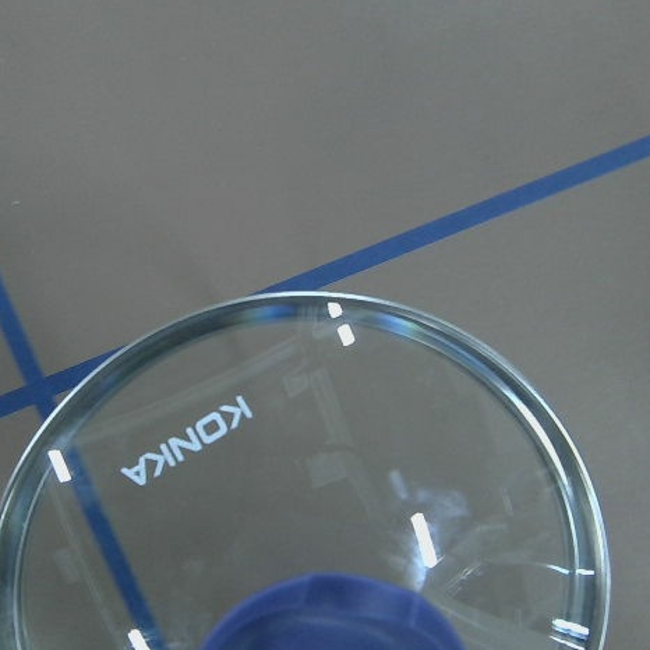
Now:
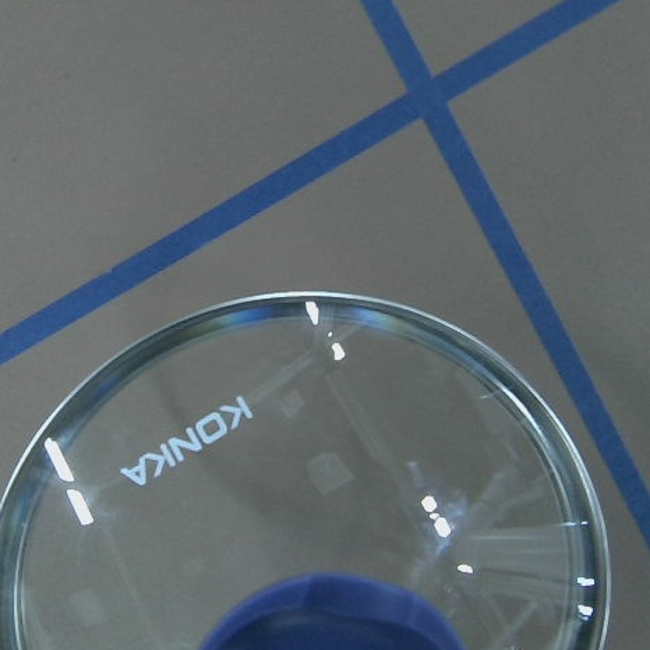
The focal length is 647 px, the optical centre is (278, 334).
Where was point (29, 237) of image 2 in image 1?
out of view
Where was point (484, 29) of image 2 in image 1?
[132, 334]
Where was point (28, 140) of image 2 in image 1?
out of view
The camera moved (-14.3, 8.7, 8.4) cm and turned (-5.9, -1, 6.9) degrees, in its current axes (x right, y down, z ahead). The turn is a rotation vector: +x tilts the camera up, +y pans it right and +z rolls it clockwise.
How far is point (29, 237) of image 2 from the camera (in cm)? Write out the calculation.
Match in image 1: out of view, so can't triangulate
Depth ≈ 24.4 cm
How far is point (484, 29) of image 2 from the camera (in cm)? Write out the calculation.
Match in image 1: (132, 334)
Lens distortion: small
Corrected for the turn = (132, 334) rotated by (5.9, 1, -6.9) degrees = (140, 284)
Shift in x = 140 - 484 = -344 px
Pixels from centre = 140 - 278 = -138 px
Depth = (focal length × move right - pixels from centre × move ahead) / shift = (647 × (-14.3) - (-138) × 8.4) / (-344) = (-9252.1 - (-1159.2)) / (-344) = -8092.9 / (-344) = 23.5 cm
